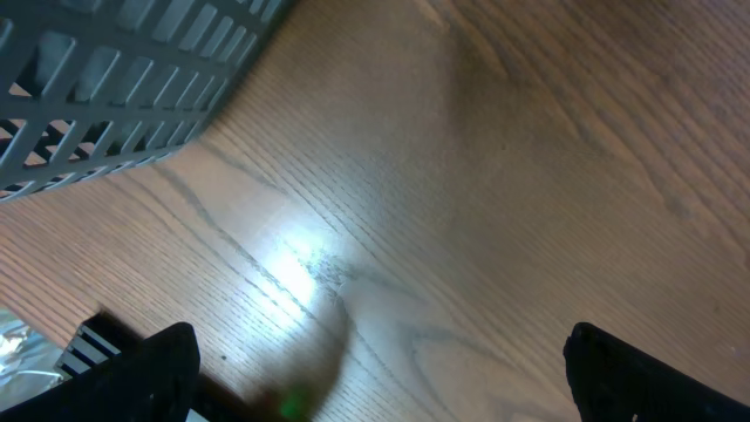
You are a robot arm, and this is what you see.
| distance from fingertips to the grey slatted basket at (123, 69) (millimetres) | 163 |
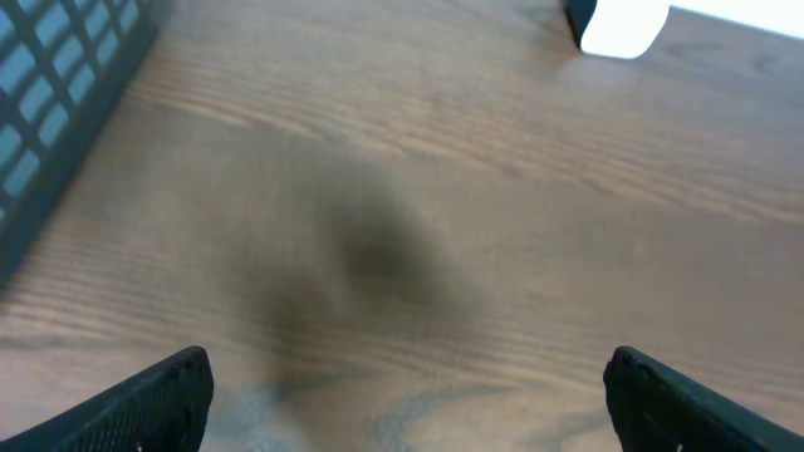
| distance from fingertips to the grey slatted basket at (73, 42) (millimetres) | 291 |
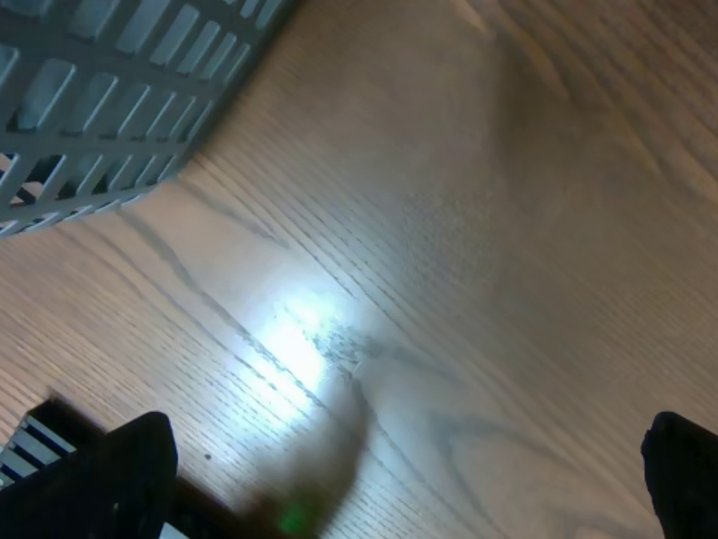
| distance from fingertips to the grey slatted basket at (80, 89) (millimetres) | 163 |
